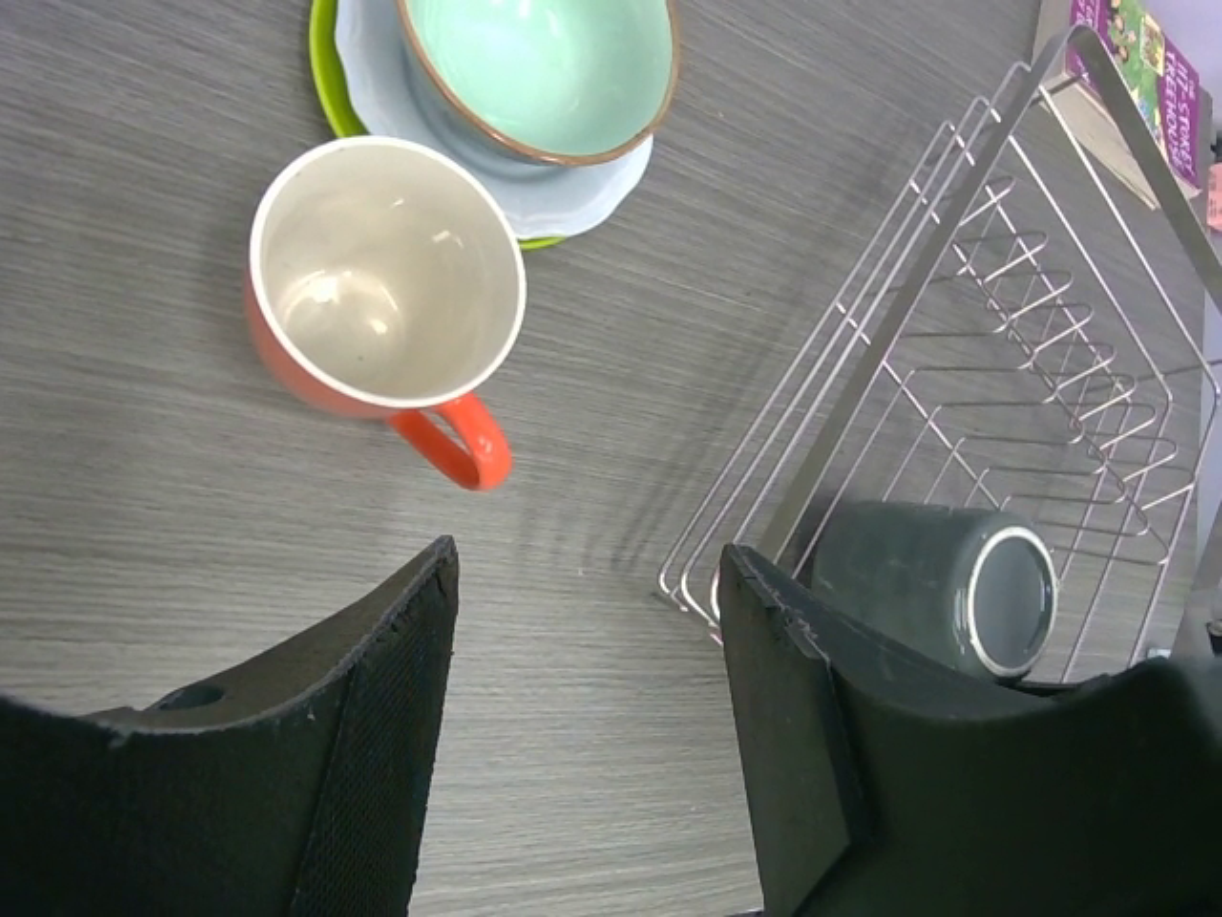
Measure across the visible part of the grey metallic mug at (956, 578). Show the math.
Physical size ≈ 12.5 cm
Edges: (832, 516), (1050, 625)
Size in pixels = √((1050 - 832)² + (625 - 516)²) = 244 px
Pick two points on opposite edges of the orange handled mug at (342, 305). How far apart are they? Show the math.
Physical size ≈ 8.0 cm
Edges: (247, 297), (519, 321)
Size in pixels = √((519 - 247)² + (321 - 297)²) = 273 px
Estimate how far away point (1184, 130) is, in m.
0.64
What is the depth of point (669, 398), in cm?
39.3
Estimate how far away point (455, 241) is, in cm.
26.3
